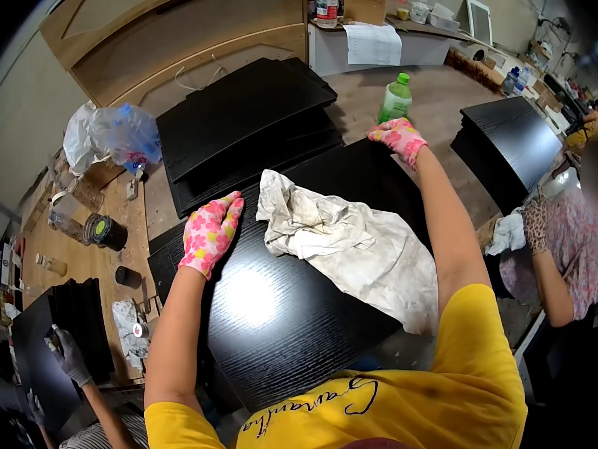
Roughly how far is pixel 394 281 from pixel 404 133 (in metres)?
0.25

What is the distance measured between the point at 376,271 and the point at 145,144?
2.394ft

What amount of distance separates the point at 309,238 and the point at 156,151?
645 mm

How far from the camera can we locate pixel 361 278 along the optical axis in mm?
318

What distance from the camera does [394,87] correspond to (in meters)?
0.55

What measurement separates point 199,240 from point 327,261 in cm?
18.9

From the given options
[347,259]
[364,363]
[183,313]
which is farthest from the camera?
[364,363]

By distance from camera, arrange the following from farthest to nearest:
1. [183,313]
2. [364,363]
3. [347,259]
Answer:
[364,363]
[347,259]
[183,313]

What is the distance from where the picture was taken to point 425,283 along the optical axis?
1.005 feet

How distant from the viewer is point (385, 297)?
30.6 cm

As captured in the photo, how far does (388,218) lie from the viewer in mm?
318

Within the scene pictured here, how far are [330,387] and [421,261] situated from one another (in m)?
0.23

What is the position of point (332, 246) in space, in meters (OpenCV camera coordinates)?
(0.048, 0.031, 0.329)

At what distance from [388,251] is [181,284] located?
11.69 inches

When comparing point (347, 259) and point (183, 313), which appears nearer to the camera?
point (183, 313)

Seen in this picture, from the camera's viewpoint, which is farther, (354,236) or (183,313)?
(354,236)

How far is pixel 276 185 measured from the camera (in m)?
0.33

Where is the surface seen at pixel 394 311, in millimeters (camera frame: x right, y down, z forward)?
(137, 123, 294)

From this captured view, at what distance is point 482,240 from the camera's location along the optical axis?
503 mm

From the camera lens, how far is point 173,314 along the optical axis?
26.2 cm

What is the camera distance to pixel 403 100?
0.51 m

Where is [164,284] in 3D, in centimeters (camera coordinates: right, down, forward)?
(-23.7, 10.2, 34.7)

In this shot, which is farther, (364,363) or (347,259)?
(364,363)
